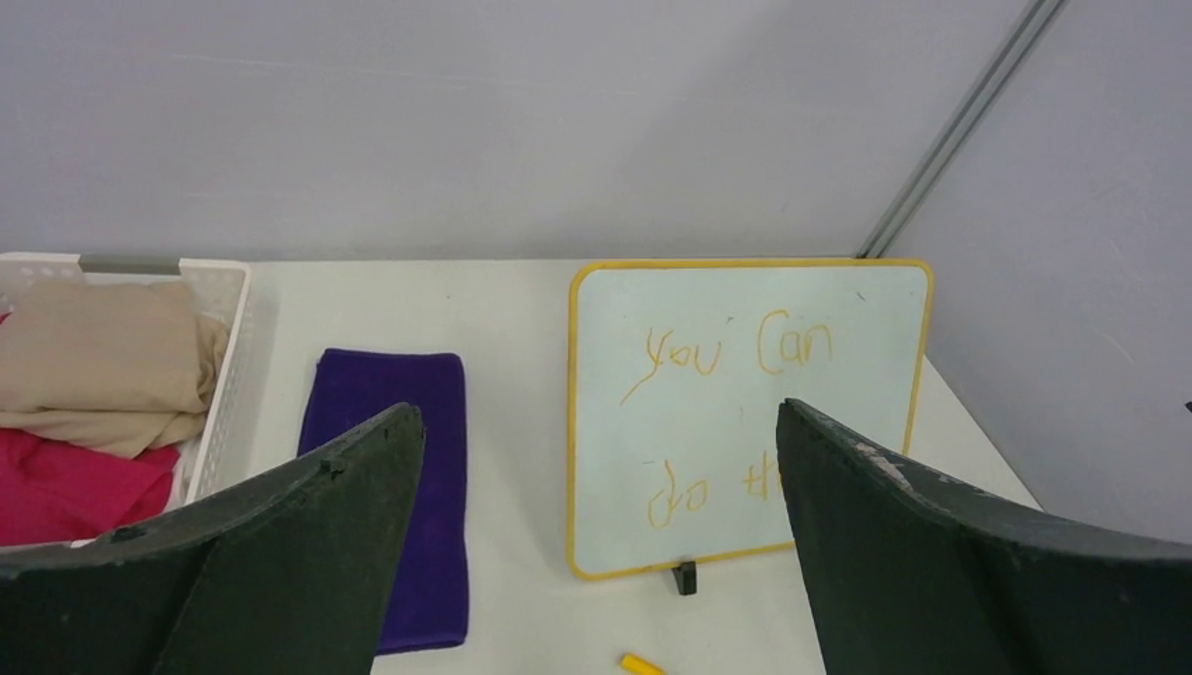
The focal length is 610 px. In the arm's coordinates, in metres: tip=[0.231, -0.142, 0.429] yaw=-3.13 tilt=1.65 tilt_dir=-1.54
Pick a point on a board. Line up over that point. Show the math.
Board: at (706, 338)
Spot straight below the gripper: below the picture
Gap right in the picture ≈ 0.141 m
Gap up in the picture ≈ 0.263 m
Picture right, in the arm's axes = (cos(yaw), sin(yaw)) = (cos(-3.13), sin(-3.13)) = (-1.000, -0.012)
Picture up, in the arm's axes = (-sin(yaw), cos(yaw)) = (0.012, -1.000)
Move = gap right × picture right + gap up × picture up = 0.141 × (-1.000, -0.012) + 0.263 × (0.012, -1.000) = (-0.138, -0.265) m
New position = tip + move = (0.231, -0.142) + (-0.138, -0.265) = (0.093, -0.407) m
Distance to move = √((-0.138)² + (-0.265)²) = 0.299 m
Lined up before moving (within 0.02 m)? 0.299 ≥ 0.02, so no
